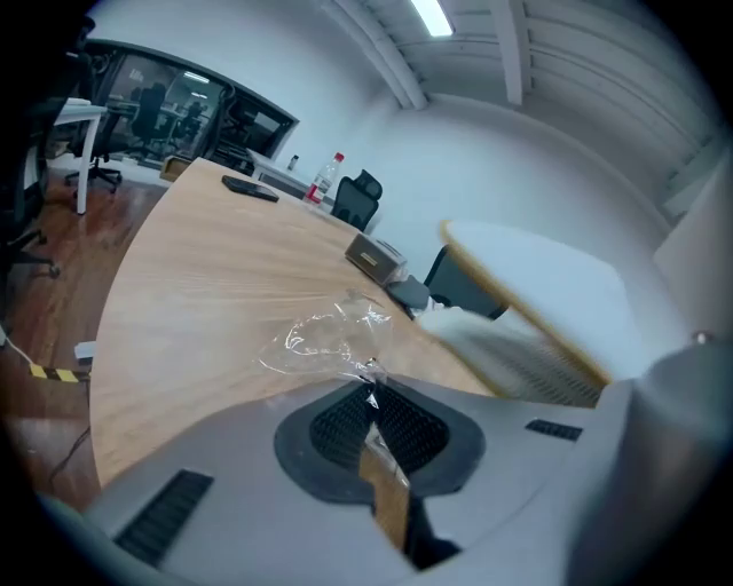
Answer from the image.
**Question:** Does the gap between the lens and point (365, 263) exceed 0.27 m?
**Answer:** Yes.

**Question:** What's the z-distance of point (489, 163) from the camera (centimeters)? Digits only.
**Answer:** 116.4

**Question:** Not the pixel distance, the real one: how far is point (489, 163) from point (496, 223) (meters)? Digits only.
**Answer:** 0.615

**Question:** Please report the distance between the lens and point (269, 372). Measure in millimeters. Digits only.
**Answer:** 105

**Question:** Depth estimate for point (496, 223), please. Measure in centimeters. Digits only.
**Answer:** 117.4

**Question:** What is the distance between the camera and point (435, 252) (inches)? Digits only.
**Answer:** 58.3

